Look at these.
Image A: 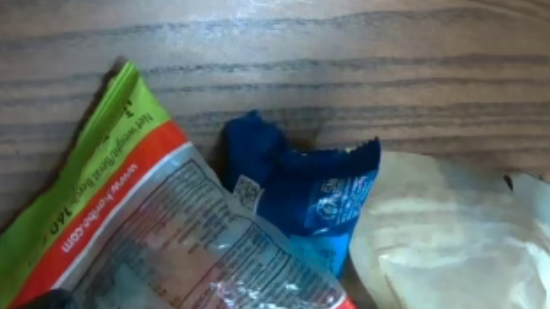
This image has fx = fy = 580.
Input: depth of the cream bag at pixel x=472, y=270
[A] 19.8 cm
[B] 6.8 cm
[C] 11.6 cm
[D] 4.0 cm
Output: [A]
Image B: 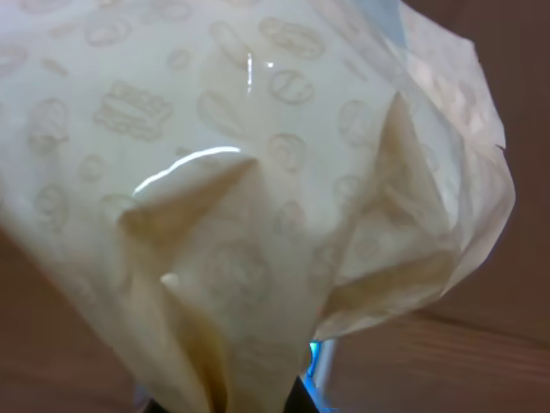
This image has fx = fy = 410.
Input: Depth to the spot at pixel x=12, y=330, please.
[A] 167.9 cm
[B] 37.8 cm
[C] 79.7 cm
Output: [B]
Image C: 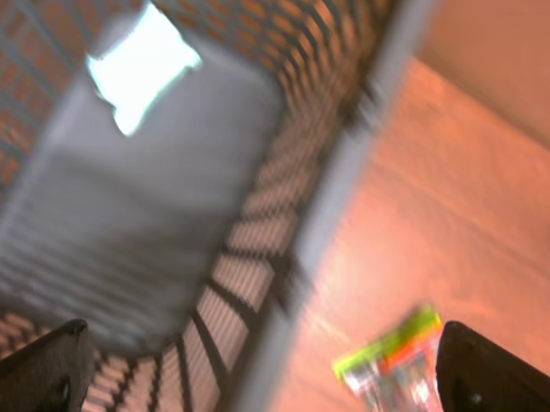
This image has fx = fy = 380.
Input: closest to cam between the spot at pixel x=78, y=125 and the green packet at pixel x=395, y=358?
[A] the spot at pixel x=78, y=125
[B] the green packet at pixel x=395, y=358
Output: [A]
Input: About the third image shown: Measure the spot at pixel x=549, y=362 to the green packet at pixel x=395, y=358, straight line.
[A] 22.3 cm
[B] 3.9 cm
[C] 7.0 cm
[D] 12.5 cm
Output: [A]
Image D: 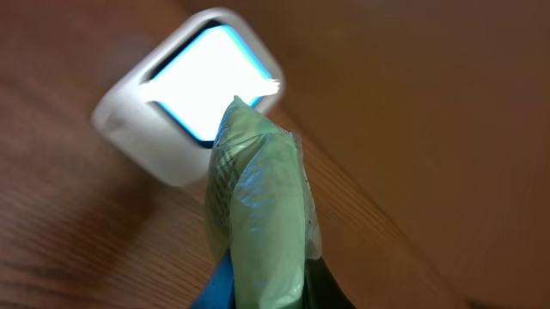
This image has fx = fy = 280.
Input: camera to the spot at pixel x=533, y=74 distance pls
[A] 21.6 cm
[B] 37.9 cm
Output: [A]
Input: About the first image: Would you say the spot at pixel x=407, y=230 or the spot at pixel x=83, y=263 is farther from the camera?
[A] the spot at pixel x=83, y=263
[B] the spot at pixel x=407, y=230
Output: [B]
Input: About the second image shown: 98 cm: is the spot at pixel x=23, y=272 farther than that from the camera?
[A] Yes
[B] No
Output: [B]
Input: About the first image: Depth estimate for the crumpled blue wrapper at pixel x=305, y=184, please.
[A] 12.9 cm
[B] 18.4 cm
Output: [B]
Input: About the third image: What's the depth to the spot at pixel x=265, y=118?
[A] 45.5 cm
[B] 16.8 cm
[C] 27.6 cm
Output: [A]
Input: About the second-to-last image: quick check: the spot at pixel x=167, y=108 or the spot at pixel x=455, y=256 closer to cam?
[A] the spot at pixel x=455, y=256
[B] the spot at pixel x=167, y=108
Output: [B]
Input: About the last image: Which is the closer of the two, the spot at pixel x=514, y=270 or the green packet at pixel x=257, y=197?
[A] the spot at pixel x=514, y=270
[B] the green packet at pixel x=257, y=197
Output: [B]
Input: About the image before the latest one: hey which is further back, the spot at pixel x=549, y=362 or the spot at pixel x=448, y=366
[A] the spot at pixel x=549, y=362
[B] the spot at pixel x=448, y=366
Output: [A]
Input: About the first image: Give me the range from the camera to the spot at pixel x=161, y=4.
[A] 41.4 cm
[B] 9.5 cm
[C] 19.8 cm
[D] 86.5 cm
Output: [C]
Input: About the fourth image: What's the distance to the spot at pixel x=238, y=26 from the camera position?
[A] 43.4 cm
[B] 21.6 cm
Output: [B]
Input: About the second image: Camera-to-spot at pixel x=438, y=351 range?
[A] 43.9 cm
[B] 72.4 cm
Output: [A]
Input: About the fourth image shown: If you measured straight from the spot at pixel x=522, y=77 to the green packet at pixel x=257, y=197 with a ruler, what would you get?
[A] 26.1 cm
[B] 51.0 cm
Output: [A]
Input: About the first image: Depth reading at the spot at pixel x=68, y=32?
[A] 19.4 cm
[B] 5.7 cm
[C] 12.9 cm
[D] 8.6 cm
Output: [A]
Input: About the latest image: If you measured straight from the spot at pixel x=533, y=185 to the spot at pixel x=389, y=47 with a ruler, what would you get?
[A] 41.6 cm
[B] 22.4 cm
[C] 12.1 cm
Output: [B]
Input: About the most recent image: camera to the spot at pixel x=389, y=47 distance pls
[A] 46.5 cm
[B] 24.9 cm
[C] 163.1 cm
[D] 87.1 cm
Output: [B]
